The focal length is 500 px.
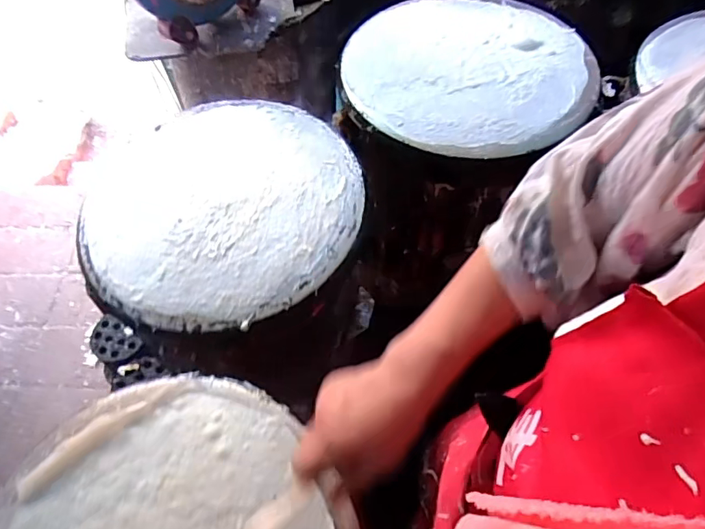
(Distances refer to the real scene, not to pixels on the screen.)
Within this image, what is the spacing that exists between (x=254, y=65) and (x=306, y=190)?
39.5 centimetres

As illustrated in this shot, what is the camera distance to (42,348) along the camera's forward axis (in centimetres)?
147.1

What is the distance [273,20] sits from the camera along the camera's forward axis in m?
0.864

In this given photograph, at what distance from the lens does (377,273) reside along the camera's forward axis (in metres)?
1.007

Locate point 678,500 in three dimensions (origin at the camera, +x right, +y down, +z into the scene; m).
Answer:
(0.132, 0.096, 0.211)

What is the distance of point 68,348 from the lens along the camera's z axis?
147.2 cm

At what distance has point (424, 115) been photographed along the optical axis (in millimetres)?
716

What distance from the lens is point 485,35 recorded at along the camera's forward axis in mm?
791

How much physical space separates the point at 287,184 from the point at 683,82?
44.4 cm

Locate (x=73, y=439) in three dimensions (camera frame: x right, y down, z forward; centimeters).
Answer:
(-28.1, 17.6, 48.3)

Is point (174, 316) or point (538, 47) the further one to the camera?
point (538, 47)

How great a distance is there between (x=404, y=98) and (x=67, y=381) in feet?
4.190

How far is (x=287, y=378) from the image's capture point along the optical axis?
862mm

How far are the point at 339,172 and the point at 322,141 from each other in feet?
0.214

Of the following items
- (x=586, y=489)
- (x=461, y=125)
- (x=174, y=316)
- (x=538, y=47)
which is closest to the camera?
(x=586, y=489)

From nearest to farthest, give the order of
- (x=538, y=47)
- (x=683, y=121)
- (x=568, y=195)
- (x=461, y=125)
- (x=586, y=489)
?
(x=586, y=489) → (x=683, y=121) → (x=568, y=195) → (x=461, y=125) → (x=538, y=47)

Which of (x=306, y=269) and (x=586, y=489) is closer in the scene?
(x=586, y=489)

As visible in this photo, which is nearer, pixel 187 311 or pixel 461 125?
pixel 187 311

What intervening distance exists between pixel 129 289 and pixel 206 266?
0.096m

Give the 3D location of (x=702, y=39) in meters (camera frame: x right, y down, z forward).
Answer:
(0.534, -0.344, 0.804)

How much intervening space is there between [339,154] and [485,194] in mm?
232

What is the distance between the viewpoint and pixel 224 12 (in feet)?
2.742

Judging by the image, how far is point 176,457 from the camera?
1.576 feet
